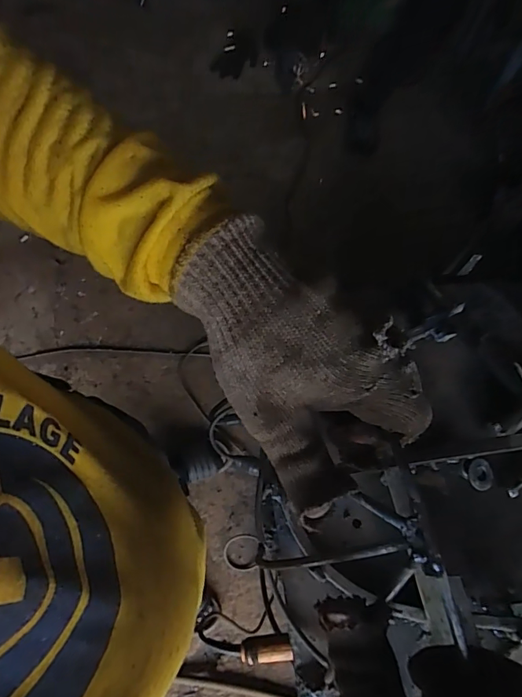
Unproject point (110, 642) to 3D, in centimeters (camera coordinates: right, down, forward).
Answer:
(-7.5, 14.5, 22.1)

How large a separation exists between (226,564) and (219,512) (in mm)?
128

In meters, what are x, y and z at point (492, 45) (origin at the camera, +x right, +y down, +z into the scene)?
(0.695, -0.907, 1.394)

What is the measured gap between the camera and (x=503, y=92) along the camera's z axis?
1417 millimetres

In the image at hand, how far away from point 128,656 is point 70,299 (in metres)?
1.306

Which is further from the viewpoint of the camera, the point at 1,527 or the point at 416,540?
the point at 416,540

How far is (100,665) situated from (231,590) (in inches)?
39.54

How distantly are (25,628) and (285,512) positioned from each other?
0.235 m

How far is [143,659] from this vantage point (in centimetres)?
24.2

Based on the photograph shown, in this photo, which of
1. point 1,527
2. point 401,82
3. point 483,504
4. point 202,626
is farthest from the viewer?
point 401,82

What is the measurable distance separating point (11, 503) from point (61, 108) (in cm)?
18.6

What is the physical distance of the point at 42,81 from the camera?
0.223 metres

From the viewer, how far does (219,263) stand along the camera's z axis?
8.34 inches

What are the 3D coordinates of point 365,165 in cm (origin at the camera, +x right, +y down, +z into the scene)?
(35.7, -62.3, 157.6)

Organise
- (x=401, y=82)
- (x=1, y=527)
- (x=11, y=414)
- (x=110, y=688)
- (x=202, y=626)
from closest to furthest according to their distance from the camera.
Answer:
(x=1, y=527) → (x=11, y=414) → (x=110, y=688) → (x=202, y=626) → (x=401, y=82)

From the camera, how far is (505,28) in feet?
4.519

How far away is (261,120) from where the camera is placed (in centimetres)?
171.3

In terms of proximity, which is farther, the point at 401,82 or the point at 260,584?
the point at 401,82

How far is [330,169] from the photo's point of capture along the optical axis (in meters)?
1.601

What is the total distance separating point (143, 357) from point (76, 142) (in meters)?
1.150

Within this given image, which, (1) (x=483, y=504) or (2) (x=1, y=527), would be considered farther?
(1) (x=483, y=504)

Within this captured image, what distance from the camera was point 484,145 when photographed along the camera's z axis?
4.881 ft

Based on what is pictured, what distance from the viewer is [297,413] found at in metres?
0.220
